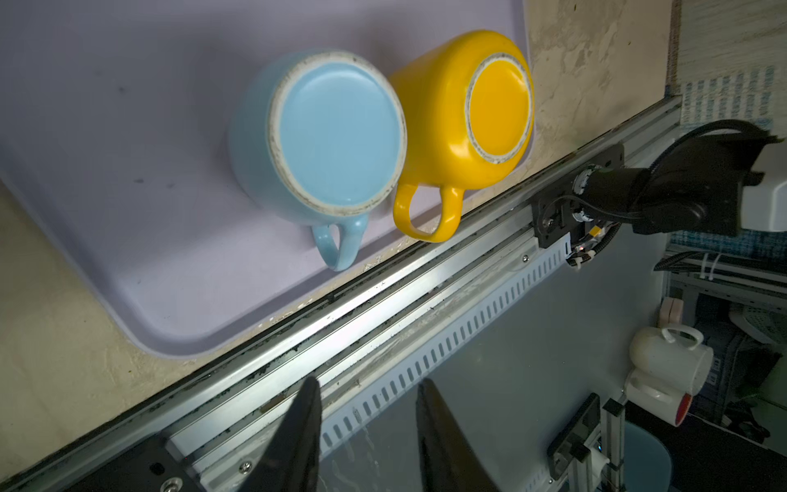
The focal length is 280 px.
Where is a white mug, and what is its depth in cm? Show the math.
Position in the image: (676, 359)
Edge pixels: (660, 378), (686, 326)
Span in pixels = √((686 − 660)² + (378 − 326)²) = 58 px
Real span ≈ 10.3 cm
Depth = focal length × real span ÷ span in pixels = 280 × 10.3 ÷ 58 = 49.7 cm
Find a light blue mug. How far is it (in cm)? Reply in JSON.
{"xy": [318, 132], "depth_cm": 10.3}
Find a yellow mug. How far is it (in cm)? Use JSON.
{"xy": [463, 89], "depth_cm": 13.7}
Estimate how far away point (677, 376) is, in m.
0.502
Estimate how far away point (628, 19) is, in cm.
36.1
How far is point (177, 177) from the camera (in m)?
0.168
